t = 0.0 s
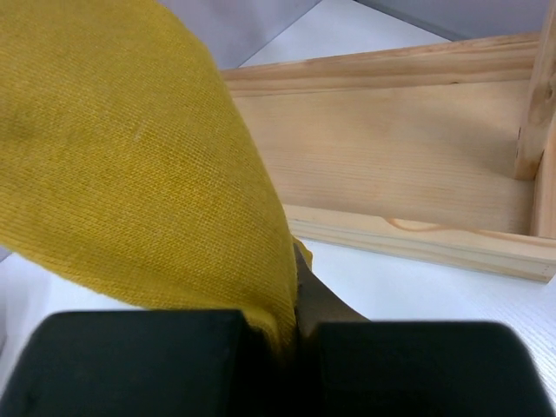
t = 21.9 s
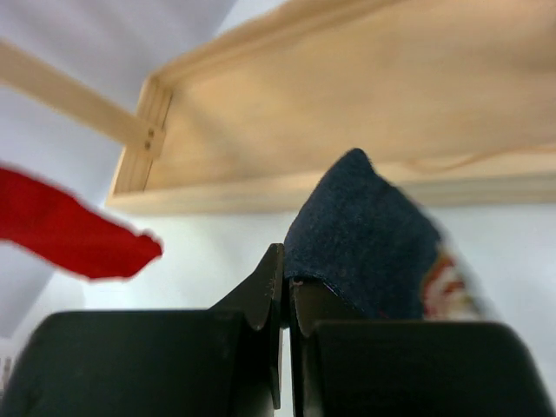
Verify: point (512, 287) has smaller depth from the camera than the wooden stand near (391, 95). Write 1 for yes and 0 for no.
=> 1
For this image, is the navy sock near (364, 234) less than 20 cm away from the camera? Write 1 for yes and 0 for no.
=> 1
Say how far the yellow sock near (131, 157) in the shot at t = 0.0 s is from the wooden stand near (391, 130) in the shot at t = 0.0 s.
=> 37.8 cm
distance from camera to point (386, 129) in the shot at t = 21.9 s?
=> 30.5 cm
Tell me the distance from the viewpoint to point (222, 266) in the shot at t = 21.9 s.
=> 38.2 cm
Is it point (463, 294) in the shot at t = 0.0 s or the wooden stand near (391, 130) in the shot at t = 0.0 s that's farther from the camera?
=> The wooden stand near (391, 130) in the shot at t = 0.0 s
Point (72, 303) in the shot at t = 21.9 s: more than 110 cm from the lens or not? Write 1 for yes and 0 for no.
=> 0
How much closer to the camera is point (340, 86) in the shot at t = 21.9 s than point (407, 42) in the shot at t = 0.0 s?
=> 11.7 cm
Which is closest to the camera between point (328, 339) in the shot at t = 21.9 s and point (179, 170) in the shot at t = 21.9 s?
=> Point (328, 339) in the shot at t = 21.9 s
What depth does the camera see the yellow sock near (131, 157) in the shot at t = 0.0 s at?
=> 6.9 cm
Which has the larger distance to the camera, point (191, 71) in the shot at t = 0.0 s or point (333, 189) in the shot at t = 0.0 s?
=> Point (333, 189) in the shot at t = 0.0 s
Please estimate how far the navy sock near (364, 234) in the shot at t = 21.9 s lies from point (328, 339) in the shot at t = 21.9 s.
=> 10.4 cm
